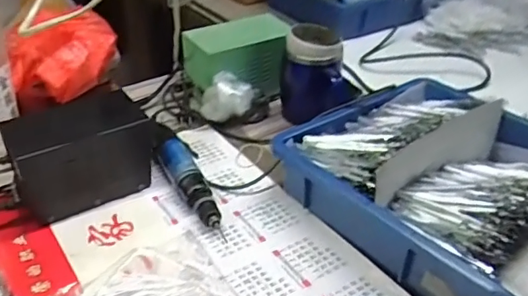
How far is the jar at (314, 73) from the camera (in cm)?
73.1
